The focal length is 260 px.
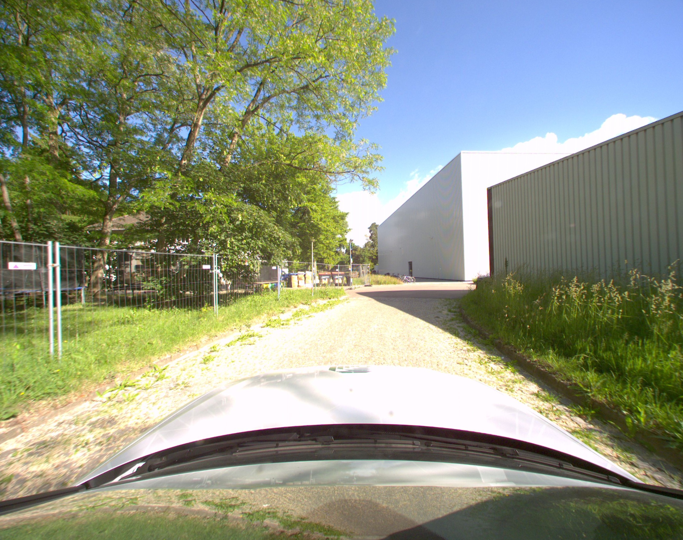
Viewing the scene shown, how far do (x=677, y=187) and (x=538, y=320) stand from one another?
5.47 meters

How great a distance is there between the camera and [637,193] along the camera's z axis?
282 inches

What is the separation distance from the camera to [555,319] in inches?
181

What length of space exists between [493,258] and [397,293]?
18.4 ft

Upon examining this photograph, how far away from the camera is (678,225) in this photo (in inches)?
249

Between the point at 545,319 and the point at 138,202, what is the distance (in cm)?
1022

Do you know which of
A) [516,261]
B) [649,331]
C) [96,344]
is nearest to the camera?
[649,331]

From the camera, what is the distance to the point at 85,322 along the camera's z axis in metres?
7.31

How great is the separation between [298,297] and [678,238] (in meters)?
11.7

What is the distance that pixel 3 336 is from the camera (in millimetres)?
5718

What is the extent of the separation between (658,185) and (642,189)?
1.15 ft

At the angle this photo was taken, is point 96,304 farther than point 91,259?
No

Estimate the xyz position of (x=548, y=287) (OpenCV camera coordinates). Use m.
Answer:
(4.31, 0.39, 5.46)

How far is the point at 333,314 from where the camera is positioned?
8.88 metres

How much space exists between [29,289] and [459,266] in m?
32.6

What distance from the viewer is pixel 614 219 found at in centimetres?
771

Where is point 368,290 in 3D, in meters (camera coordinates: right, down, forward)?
(1.67, 1.62, 19.09)

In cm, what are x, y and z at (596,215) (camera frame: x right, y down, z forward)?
(807, -169, 825)

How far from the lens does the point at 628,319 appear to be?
12.8 ft

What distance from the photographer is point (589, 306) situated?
4.32 m

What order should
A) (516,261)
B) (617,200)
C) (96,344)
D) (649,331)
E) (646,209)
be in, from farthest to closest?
(516,261), (617,200), (646,209), (96,344), (649,331)

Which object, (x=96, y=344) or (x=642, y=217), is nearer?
(x=96, y=344)

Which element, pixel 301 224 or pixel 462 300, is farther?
pixel 301 224
